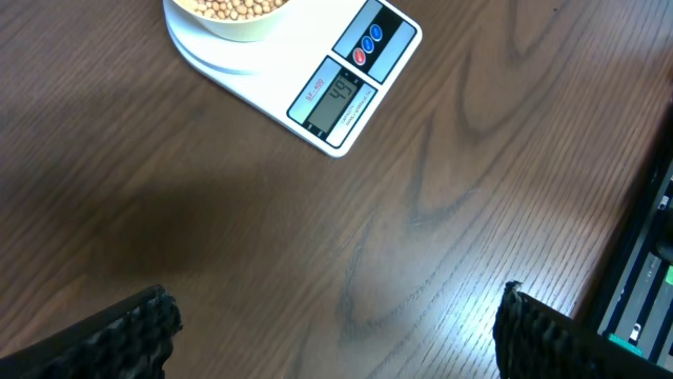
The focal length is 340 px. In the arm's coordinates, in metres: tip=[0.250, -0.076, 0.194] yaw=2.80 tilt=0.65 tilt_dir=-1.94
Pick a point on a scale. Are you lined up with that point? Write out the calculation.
Scale: pixel (276, 79)
Spot straight below the gripper: (332, 275)
Gap right in the image ≈ -0.051 m
Gap up in the image ≈ 0.167 m
Image right, in the arm's axes = (cos(yaw), sin(yaw)) = (cos(2.80), sin(2.80)) = (-0.942, 0.335)
Image up, in the arm's axes = (-sin(yaw), cos(yaw)) = (-0.335, -0.942)
Move = gap right · image right + gap up · image up = -0.051 · (-0.942, 0.335) + 0.167 · (-0.335, -0.942) = (-0.008, -0.174) m
Goal = tip + move = (0.250, -0.076) + (-0.008, -0.174) = (0.242, -0.250) m
Length of the move = √((-0.008)² + (-0.174)²) = 0.174 m
Lined up (within 0.02 m)? 0.174 ≥ 0.02, so no
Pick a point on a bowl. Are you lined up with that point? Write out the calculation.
Bowl: pixel (226, 18)
Spot straight below the gripper: (332, 275)
Gap right in the image ≈ -0.081 m
Gap up in the image ≈ 0.190 m
Image right, in the arm's axes = (cos(yaw), sin(yaw)) = (cos(2.80), sin(2.80)) = (-0.942, 0.335)
Image up, in the arm's axes = (-sin(yaw), cos(yaw)) = (-0.335, -0.942)
Move = gap right · image right + gap up · image up = -0.081 · (-0.942, 0.335) + 0.190 · (-0.335, -0.942) = (0.013, -0.206) m
Goal = tip + move = (0.250, -0.076) + (0.013, -0.206) = (0.263, -0.282) m
Length of the move = √(0.013² + (-0.206)²) = 0.206 m
Lined up (within 0.02 m)? 0.206 ≥ 0.02, so no
